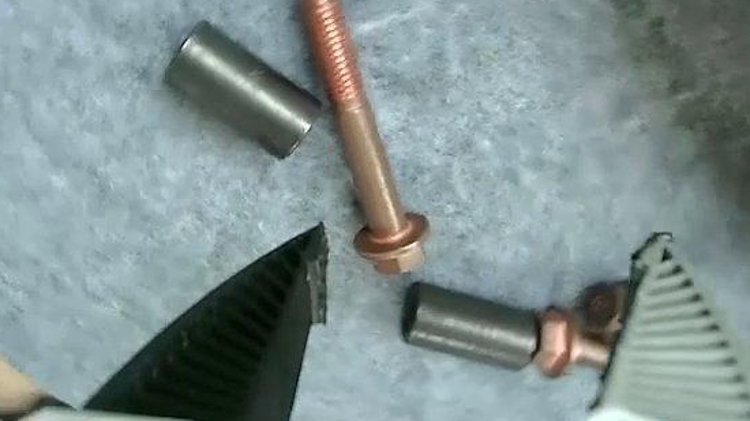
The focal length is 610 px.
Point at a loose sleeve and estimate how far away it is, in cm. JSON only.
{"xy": [239, 89], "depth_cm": 13.9}
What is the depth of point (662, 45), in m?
0.15
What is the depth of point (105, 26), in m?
0.15
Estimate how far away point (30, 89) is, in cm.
15.6
